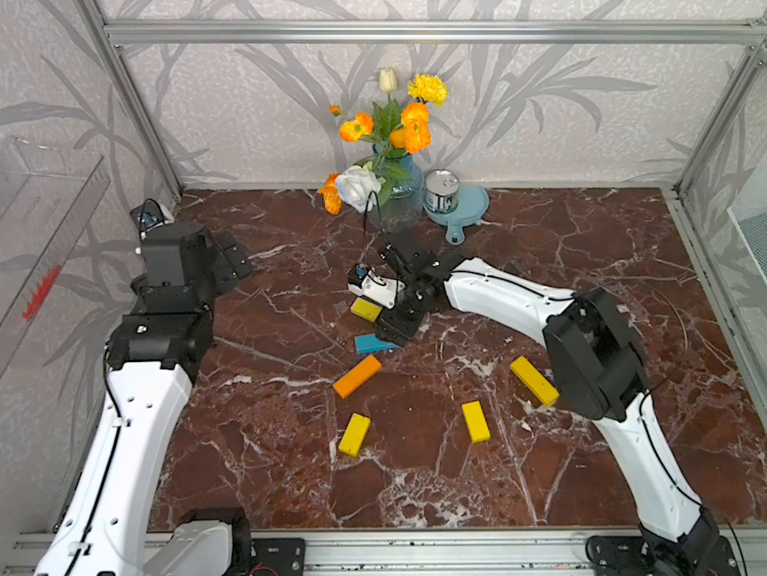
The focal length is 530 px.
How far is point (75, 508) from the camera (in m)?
0.415
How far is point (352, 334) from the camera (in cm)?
99.4
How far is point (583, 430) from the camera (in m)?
0.880
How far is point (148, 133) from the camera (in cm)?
111.5
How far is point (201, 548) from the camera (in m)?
0.581
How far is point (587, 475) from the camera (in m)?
0.840
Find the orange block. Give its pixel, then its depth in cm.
(353, 379), 93.1 cm
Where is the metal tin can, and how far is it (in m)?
(442, 184), 1.162 m
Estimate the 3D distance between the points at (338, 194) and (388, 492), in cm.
47.3
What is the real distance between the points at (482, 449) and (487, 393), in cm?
9.6
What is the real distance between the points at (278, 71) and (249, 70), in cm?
5.6
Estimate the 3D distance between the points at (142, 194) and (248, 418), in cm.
55.4
